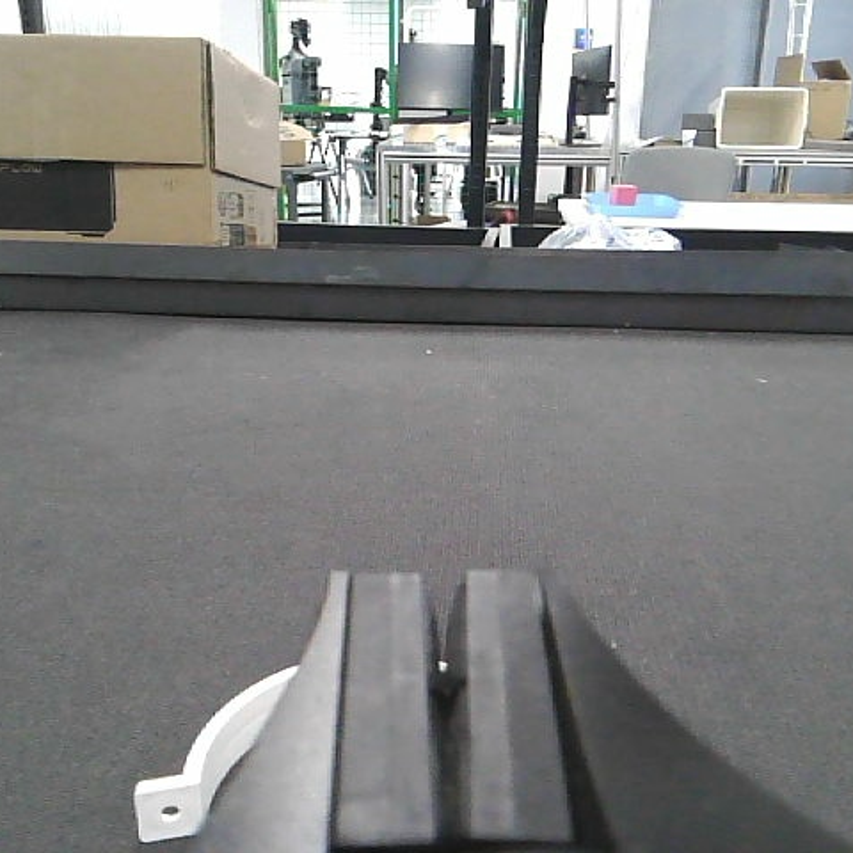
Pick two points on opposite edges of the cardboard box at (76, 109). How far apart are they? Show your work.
Physical size ≈ 21.0 cm
Edges: (73, 239), (79, 36)
Size in pixels = √((79 − 73)² + (239 − 36)²) = 203 px
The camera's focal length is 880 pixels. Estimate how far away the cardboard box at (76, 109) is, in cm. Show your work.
Depth = focal length × physical size / size in pixels = 880 × 21.0 / 203 = 91.0 cm
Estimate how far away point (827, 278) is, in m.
0.91
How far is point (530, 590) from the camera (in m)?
0.11
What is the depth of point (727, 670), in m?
0.38
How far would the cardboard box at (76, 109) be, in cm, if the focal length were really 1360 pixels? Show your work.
Depth = focal length × physical size / size in pixels = 1360 × 21.0 / 203 = 140.7 cm
